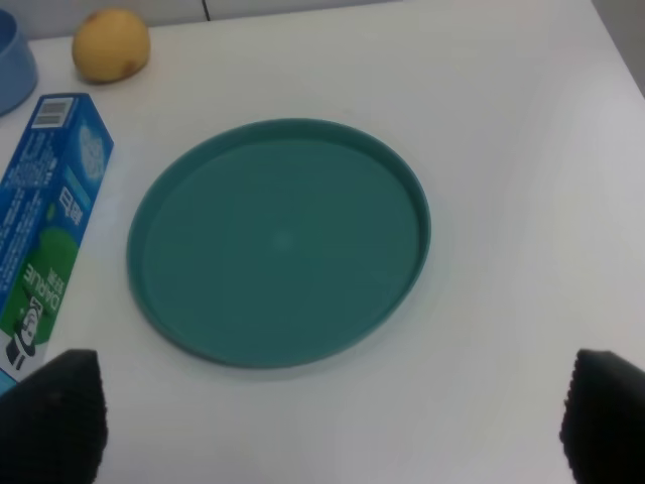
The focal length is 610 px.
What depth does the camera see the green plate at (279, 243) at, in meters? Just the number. 0.464
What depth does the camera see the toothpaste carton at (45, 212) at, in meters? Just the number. 0.436
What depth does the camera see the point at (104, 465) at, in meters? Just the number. 0.378
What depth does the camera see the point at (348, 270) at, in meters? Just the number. 0.442
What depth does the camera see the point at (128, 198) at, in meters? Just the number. 0.510
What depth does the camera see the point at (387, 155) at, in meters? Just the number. 0.491
